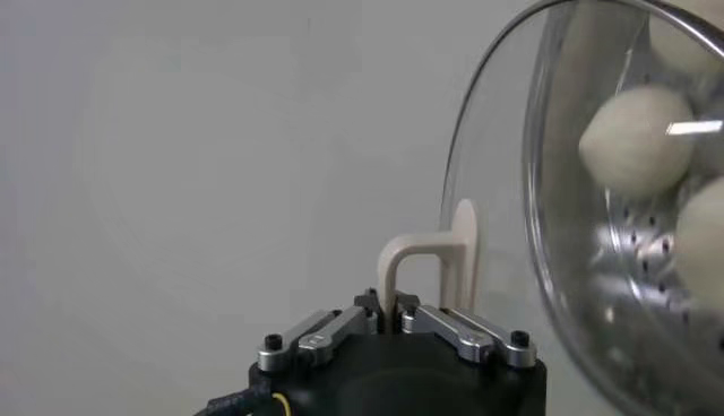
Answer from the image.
Operator: distance camera the spot at pixel [8, 261]
Robot: 598 millimeters
Operator: Can you tell how far the spot at pixel [319, 270] is from the camera?
Robot: 552 millimeters
Operator: How much is the distance from the spot at pixel [8, 261] to the spot at pixel [309, 242]?
Robot: 502 millimeters
Operator: How far back from the lens is the spot at pixel [227, 95]?
Robot: 527 millimeters
Operator: Let me know the depth of the spot at pixel [22, 380].
Robot: 623 millimeters
Operator: How far is the spot at pixel [429, 40] from me, looking through this camera?
Robot: 500 millimeters
Operator: please estimate depth for the spot at pixel [403, 54]
Robot: 504 millimeters
